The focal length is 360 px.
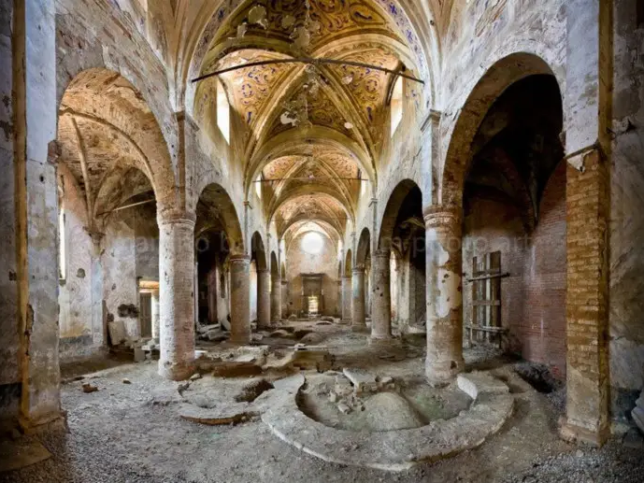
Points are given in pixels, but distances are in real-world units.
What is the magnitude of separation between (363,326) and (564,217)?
13.3 meters

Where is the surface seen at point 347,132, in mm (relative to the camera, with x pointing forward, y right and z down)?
(15104, 1065, -4620)

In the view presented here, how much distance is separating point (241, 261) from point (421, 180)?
8.02 m

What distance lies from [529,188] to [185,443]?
9.34 m

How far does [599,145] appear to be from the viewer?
3.82 m

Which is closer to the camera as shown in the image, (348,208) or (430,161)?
(430,161)

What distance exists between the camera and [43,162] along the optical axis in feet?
13.0

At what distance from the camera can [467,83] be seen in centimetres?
660

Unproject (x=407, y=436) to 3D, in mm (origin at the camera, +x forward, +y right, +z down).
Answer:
(4804, 1154, 2622)

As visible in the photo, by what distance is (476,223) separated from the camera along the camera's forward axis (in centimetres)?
1213

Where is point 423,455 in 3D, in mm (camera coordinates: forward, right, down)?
(4316, 1228, 2581)

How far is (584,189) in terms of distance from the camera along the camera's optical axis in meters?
3.98

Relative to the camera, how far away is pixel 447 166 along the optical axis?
767 centimetres

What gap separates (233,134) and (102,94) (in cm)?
645

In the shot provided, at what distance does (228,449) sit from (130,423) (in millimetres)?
1924

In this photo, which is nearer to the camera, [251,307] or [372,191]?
[372,191]

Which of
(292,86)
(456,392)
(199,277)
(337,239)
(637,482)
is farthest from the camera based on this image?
(337,239)

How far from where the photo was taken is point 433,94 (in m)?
8.05

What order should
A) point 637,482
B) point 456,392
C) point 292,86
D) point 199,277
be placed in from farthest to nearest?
1. point 199,277
2. point 292,86
3. point 456,392
4. point 637,482

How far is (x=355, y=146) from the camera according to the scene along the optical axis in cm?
1521

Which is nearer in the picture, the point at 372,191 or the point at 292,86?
the point at 292,86

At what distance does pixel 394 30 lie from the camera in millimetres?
8981

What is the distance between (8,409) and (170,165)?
216 inches
